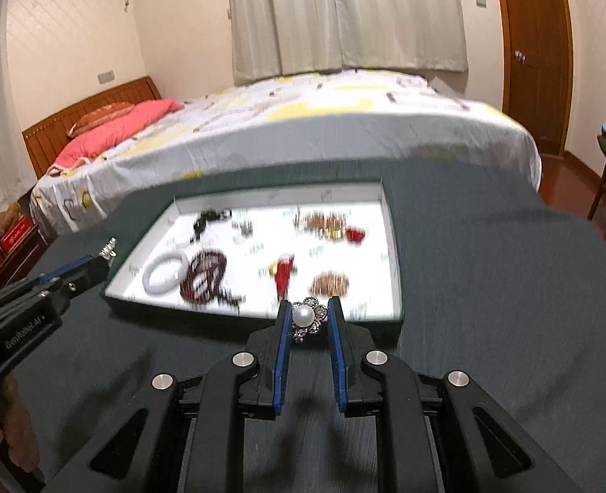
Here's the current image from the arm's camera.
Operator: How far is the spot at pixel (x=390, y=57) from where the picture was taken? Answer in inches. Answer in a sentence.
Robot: Relative to the camera, the spot at pixel (x=390, y=57) sits at a depth of 53.7 inches.
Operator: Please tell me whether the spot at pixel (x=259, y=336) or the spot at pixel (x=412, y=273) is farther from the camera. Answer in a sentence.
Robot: In this photo, of the spot at pixel (x=259, y=336) and the spot at pixel (x=412, y=273), the more distant one is the spot at pixel (x=412, y=273).
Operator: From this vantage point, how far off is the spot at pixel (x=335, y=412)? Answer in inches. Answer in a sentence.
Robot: From where the picture was taken, the spot at pixel (x=335, y=412) is about 6.4 inches away.
